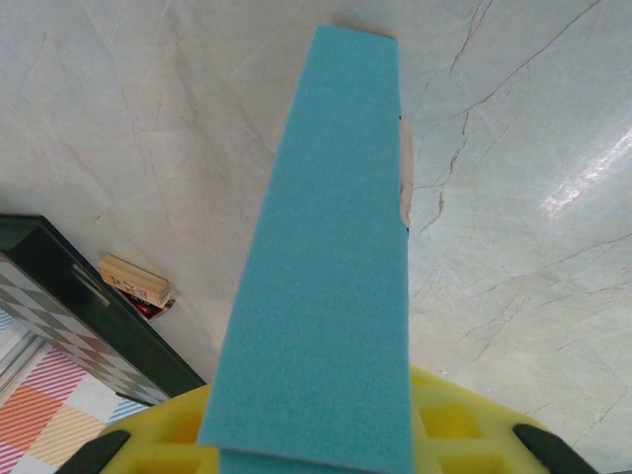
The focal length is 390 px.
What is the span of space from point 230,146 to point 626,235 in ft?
0.578

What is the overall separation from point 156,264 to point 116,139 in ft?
0.413

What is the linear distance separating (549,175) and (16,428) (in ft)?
2.879

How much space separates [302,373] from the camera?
0.191 ft

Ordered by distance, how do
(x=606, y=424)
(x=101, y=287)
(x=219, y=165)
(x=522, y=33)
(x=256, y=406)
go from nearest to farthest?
1. (x=256, y=406)
2. (x=522, y=33)
3. (x=219, y=165)
4. (x=606, y=424)
5. (x=101, y=287)

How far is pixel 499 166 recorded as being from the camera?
0.494ft

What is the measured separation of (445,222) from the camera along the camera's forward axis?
0.180 metres

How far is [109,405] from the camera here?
2.378ft

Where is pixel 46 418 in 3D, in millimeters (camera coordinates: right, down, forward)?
(-475, 323, 690)

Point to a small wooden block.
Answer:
(134,279)

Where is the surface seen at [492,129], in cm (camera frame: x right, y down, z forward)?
(6.6, -4.0, 14.1)

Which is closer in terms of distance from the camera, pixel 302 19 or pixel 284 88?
pixel 302 19

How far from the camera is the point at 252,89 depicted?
0.165 meters

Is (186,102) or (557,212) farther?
(186,102)

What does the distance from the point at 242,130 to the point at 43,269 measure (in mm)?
266

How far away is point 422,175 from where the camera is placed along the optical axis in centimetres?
16.6

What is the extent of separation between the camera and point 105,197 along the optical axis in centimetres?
27.1

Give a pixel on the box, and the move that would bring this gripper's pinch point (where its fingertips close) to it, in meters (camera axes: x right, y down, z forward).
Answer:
(331,247), offset (0.002, -0.033, -0.020)

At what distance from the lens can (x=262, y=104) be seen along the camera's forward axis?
169mm
